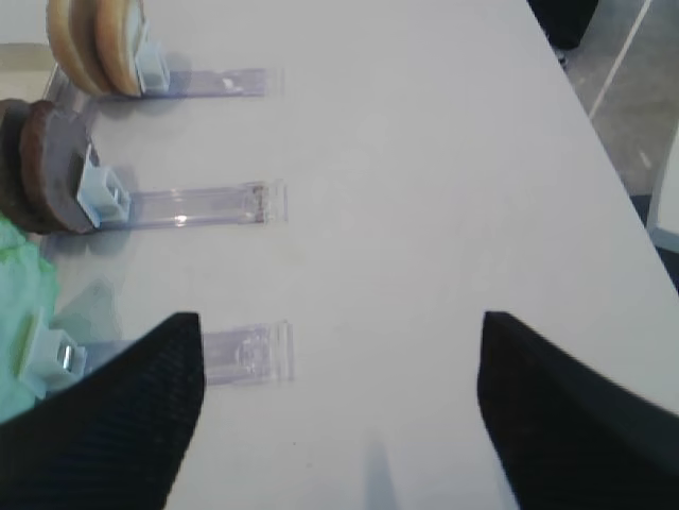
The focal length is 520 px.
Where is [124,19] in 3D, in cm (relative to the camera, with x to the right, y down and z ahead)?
(-17.0, -17.1, 40.8)

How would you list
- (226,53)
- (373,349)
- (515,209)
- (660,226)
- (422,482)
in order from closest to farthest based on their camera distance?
(422,482), (373,349), (515,209), (660,226), (226,53)

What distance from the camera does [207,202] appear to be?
1.338 ft

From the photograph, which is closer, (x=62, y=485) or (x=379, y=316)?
(x=62, y=485)

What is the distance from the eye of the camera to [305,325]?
348mm

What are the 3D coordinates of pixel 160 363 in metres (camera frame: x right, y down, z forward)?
(-0.033, 0.023, 0.096)

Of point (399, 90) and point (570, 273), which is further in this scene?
point (399, 90)

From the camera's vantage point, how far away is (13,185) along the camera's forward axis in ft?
1.062

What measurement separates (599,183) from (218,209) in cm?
30.6

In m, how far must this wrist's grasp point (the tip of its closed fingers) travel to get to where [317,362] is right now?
0.218

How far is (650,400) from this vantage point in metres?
0.322

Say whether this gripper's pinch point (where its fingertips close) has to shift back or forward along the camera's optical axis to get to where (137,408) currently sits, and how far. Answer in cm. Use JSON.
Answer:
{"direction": "back", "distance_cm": 3.6}

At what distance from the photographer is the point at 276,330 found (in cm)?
34.5

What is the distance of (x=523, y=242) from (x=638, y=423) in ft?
1.079

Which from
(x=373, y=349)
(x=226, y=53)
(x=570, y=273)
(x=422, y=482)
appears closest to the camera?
(x=422, y=482)

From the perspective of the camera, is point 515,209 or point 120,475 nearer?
point 120,475

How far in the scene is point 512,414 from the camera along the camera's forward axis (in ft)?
0.337

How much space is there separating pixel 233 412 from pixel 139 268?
0.424 feet

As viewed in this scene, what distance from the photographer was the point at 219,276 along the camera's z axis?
0.369m

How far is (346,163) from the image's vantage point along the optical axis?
0.433 meters

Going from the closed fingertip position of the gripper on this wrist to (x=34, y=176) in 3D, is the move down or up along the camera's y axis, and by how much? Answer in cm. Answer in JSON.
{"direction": "up", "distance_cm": 6.2}

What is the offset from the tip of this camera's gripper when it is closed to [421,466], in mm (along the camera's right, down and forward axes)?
(46, 105, 176)

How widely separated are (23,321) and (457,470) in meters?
0.258

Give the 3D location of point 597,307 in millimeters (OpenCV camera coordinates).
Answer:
(175, 47, 357)

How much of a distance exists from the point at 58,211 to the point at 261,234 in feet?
0.437

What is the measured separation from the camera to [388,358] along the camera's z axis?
33.5cm

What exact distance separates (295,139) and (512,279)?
21.4 centimetres
